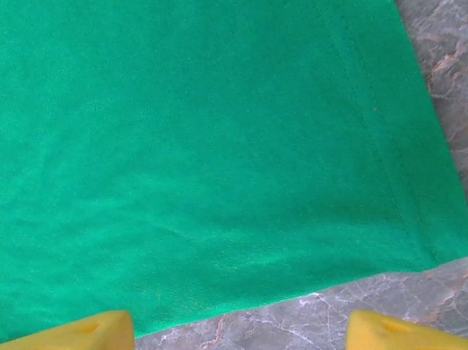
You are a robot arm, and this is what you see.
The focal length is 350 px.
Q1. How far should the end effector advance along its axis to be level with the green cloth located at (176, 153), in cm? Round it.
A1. Around 7 cm.

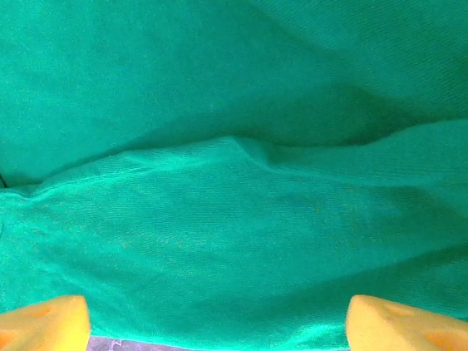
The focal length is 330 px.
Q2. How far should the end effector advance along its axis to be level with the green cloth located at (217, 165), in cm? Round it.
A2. Around 5 cm.

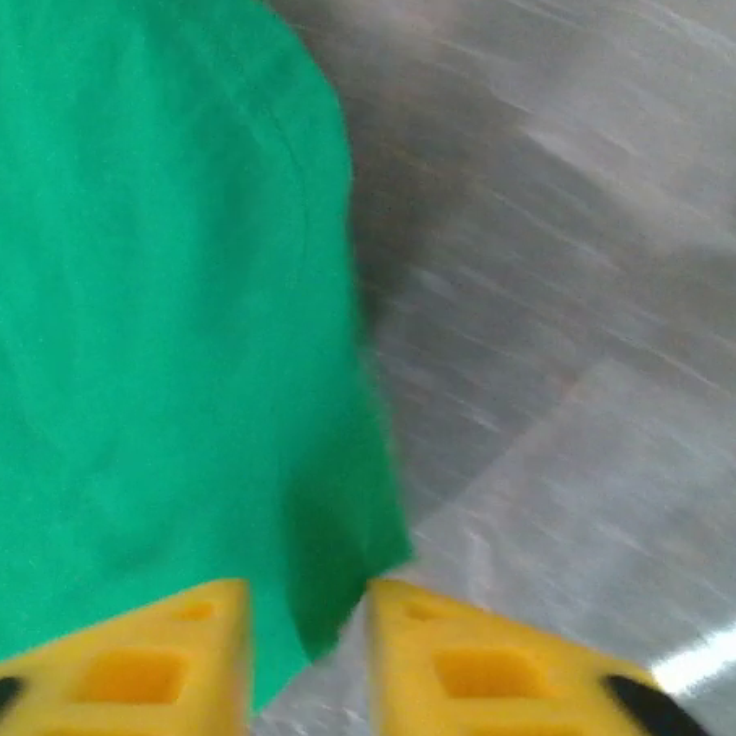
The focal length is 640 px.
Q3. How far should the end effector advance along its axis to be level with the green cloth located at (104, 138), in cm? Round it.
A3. Around 13 cm.

